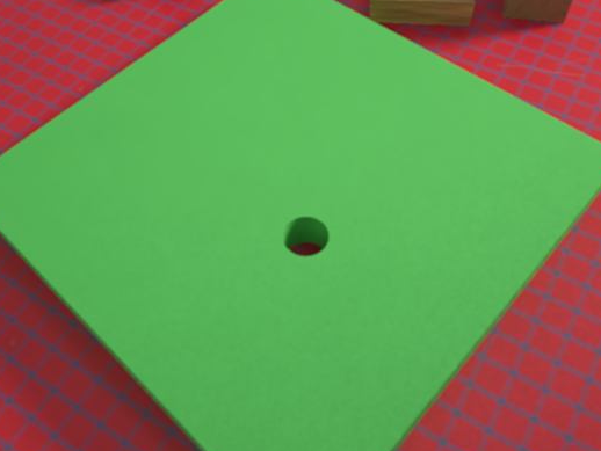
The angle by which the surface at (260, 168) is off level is 0°.
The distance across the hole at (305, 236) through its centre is 0.7 inches.
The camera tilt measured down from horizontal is 58°.
